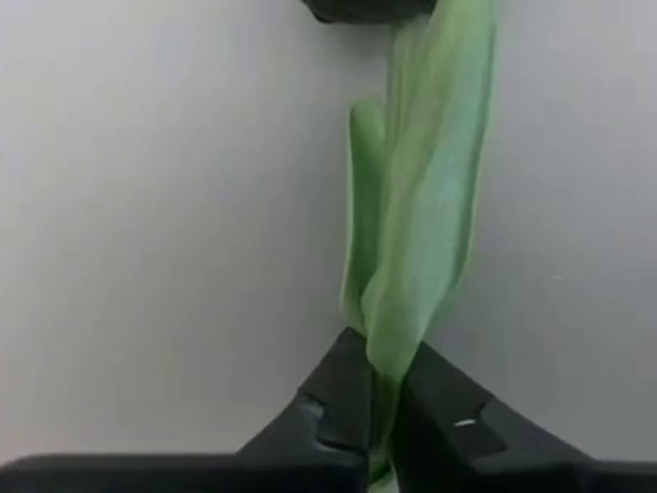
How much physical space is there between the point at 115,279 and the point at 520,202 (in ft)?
0.249

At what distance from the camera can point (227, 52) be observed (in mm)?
86

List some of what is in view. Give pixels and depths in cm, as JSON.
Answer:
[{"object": "black tulip", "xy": [419, 178], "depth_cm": 8.5}]

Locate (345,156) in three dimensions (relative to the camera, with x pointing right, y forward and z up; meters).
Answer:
(0.003, 0.089, 0.016)

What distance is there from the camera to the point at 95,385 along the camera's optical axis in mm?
103

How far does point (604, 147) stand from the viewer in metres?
0.085

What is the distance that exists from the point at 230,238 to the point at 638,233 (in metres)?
0.073

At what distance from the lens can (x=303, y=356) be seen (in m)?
0.098

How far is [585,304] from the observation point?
9.2 cm

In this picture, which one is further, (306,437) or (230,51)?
(230,51)

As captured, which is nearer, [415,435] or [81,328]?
[415,435]

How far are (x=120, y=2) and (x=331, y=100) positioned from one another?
39 mm

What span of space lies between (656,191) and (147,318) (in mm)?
95

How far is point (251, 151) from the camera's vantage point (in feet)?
0.295

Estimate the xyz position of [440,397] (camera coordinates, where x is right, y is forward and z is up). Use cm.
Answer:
(1.6, 7.3, -2.2)

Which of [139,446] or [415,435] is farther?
[139,446]

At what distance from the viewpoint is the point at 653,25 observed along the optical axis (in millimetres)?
81

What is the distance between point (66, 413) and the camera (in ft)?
0.345
